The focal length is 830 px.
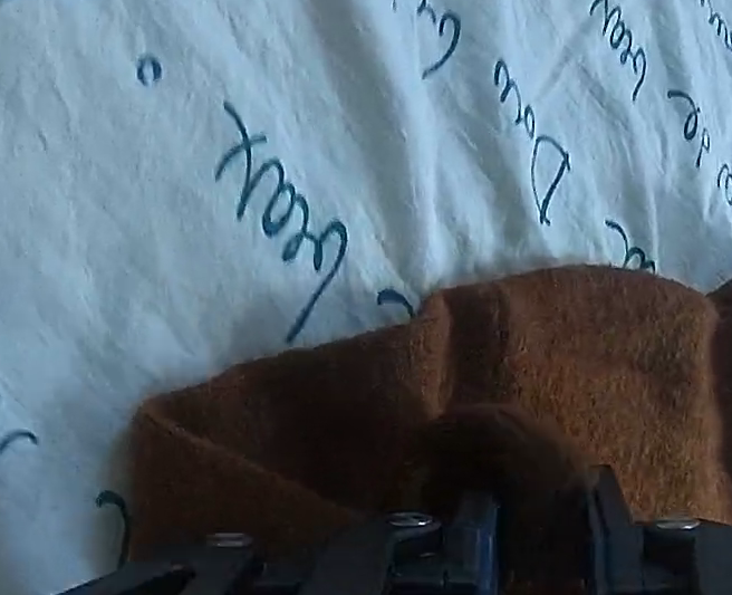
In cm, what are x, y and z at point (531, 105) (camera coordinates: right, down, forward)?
(3.9, -4.7, 19.6)

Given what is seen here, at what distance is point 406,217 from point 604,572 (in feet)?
0.299

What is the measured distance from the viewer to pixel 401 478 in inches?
5.29

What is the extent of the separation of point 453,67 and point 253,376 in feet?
0.280

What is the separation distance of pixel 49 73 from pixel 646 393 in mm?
153

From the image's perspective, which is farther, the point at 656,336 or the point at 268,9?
the point at 656,336

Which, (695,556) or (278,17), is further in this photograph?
(278,17)

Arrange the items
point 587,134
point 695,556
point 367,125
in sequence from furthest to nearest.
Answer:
point 587,134, point 367,125, point 695,556

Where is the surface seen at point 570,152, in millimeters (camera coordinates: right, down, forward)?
(51, -37, 204)

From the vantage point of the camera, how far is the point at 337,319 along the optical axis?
0.507 feet

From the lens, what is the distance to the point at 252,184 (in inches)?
5.74

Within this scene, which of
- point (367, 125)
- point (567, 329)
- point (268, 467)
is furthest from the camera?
point (567, 329)

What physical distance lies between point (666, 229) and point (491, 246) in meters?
0.077

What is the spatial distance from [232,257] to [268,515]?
0.045 metres

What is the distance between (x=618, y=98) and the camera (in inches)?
8.80

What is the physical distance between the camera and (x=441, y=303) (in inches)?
6.44

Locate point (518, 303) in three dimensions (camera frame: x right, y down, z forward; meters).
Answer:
(0.032, 0.001, 0.174)

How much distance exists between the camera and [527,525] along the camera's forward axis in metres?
0.131

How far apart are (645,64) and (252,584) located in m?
0.203

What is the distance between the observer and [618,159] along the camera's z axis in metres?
0.219

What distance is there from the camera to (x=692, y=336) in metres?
0.209

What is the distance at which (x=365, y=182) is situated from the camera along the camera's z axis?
0.162 metres

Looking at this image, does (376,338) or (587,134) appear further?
(587,134)
